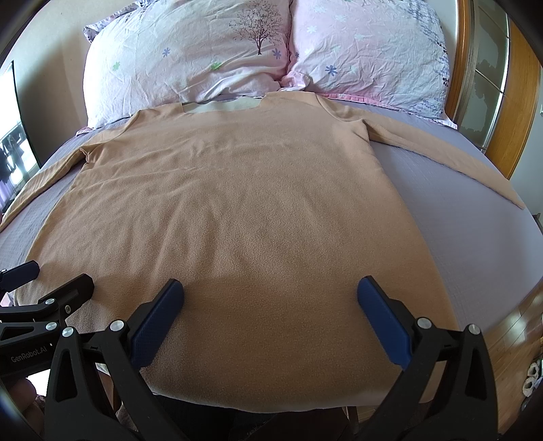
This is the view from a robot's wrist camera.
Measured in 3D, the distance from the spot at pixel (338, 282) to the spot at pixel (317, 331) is 5.3 cm.
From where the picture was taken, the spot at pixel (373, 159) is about 23.9 cm away.
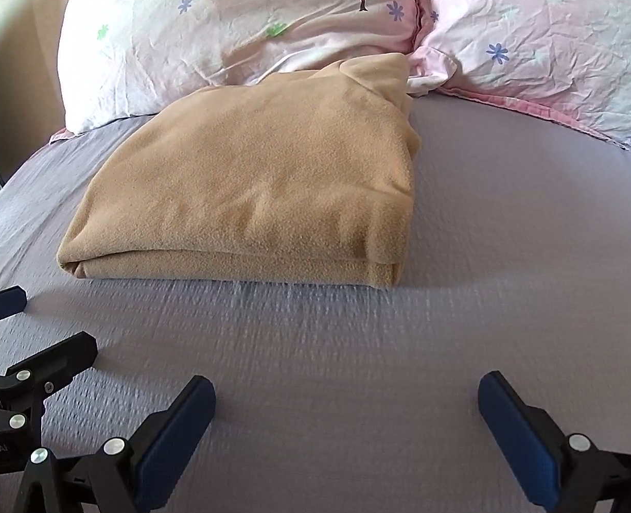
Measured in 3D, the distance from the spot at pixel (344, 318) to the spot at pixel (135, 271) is 11.5 cm.
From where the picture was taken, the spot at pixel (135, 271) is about 16.1 cm away.
